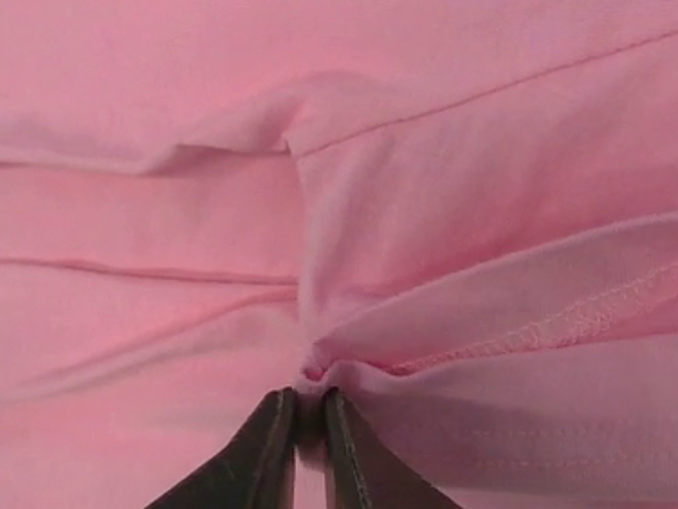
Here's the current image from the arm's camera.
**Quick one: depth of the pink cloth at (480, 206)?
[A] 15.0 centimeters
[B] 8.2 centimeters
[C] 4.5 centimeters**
A

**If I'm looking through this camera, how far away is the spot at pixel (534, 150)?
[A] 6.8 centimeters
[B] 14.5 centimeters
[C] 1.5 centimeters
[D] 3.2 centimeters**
B

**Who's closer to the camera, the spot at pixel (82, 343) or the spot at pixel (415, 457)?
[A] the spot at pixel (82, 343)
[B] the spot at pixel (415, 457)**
B

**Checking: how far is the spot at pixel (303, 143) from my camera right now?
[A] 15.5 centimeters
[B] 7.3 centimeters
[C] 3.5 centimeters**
A

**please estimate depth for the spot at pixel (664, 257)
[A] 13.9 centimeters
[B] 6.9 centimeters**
A

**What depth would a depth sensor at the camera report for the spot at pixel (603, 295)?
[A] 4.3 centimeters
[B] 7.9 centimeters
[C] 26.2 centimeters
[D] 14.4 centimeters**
D

